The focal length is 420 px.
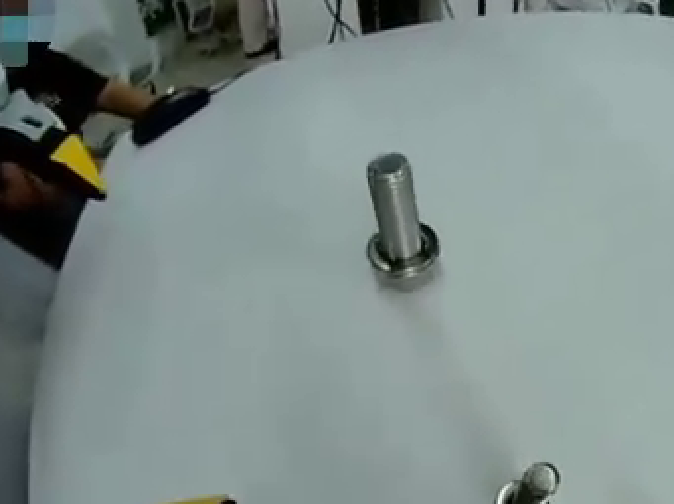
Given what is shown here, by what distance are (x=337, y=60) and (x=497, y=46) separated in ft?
0.628

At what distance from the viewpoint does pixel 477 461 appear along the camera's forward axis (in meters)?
0.139

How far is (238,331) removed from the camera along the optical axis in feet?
0.721

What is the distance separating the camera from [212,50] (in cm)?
349.7

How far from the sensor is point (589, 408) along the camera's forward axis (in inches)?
5.41

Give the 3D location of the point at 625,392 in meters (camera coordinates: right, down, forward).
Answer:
(0.118, 0.056, 0.136)

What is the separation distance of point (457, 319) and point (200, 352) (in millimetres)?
137

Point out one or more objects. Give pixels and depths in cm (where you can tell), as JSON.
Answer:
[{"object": "large bolt", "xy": [398, 222], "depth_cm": 18.5}, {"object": "small bolt", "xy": [528, 495]}]

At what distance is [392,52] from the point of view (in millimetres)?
469

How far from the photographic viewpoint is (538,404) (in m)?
0.146

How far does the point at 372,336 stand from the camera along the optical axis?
0.633ft

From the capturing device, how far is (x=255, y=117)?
1.362 feet

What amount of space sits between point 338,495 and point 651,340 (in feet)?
0.509

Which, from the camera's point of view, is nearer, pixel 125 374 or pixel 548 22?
pixel 125 374

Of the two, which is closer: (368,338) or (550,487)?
(550,487)

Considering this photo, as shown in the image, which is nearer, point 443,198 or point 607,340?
point 607,340

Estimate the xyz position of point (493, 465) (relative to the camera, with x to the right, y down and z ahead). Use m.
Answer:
(0.056, 0.081, 0.135)

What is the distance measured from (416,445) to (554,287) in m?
0.102
